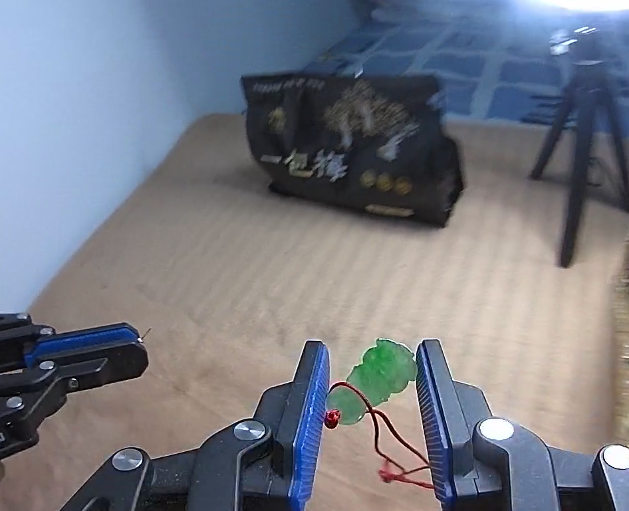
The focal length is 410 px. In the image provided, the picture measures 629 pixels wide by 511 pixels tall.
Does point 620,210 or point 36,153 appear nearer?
point 620,210

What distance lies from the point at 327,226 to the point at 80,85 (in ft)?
1.38

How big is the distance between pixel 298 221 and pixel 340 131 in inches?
4.25

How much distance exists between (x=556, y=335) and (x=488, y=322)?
0.182 ft

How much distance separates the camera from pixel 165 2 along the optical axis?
0.55m

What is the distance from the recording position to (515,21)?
0.82m

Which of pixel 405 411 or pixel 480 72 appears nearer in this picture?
pixel 405 411

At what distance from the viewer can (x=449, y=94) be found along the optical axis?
60.0 centimetres

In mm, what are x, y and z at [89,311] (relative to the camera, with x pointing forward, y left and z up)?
(426, 267, -66)

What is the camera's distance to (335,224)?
1.383ft

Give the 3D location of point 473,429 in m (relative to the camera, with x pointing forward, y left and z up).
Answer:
(0.073, -0.031, -0.036)

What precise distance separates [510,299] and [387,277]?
0.11 meters

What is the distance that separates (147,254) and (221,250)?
107 millimetres

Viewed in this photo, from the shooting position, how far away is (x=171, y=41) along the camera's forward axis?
23.40 inches

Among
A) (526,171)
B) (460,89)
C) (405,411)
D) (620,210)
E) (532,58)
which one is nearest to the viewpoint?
(405,411)

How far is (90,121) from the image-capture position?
51.6 cm

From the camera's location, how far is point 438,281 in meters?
0.34

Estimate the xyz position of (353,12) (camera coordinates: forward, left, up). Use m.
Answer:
(1.018, -0.091, 0.691)

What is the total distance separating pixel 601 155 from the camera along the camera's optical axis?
0.40 m

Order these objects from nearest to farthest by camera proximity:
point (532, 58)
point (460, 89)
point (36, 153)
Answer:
point (36, 153) < point (460, 89) < point (532, 58)

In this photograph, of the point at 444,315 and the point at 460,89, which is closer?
the point at 444,315

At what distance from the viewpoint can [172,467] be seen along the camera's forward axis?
0.07 metres

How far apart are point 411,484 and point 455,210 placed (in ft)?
0.88
